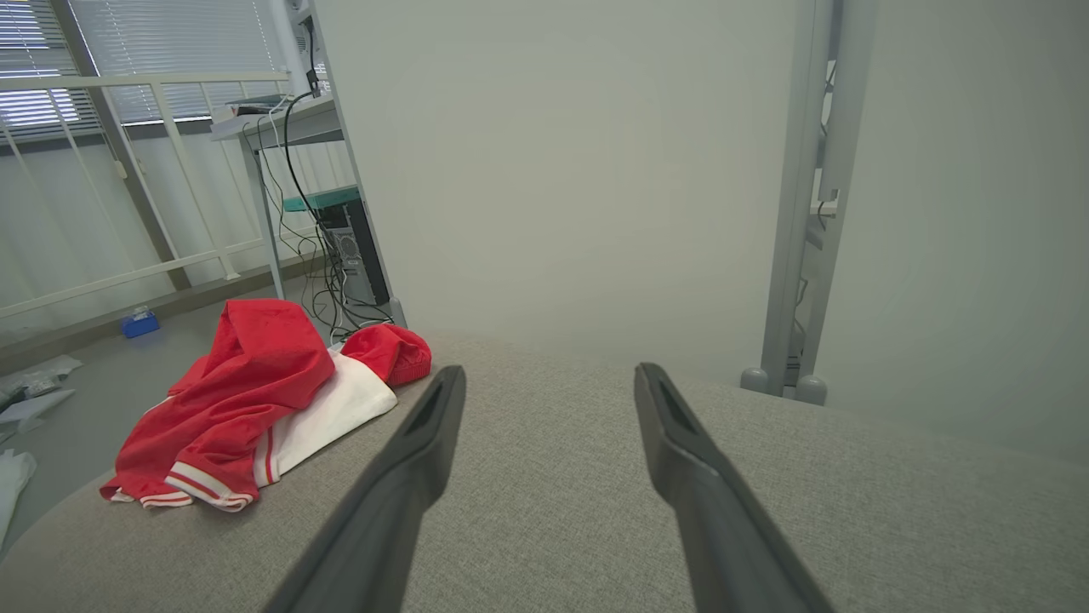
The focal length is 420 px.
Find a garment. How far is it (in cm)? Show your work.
Location: (251, 384)
Endpoints: (168, 505), (293, 303)
Size in pixels = √((293 - 168)² + (505 - 303)²) = 238 px
True size ≈ 19.6 cm
Depth = focal length · true size / size in pixels = 420 · 19.6 / 238 = 34.6 cm
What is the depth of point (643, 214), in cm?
65.4
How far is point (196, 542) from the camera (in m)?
0.290
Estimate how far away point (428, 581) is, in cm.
23.6
